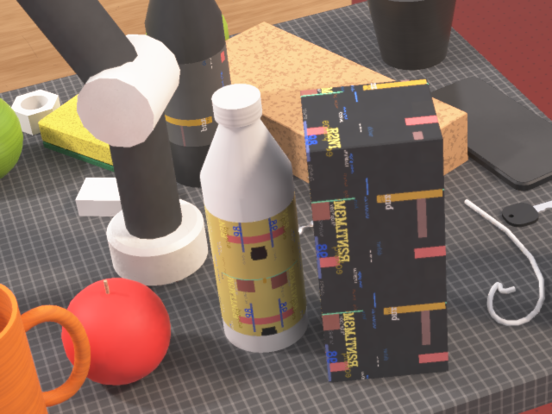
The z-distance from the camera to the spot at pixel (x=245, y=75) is 108.5 centimetres.
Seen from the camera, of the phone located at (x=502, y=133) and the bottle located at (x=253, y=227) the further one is the phone.
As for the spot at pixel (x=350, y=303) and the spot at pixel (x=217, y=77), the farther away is the spot at pixel (x=217, y=77).
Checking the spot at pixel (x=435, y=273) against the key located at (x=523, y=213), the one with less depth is the spot at pixel (x=435, y=273).
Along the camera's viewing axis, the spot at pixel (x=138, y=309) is 82.4 centimetres out.
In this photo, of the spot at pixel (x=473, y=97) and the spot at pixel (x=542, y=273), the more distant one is the spot at pixel (x=473, y=97).
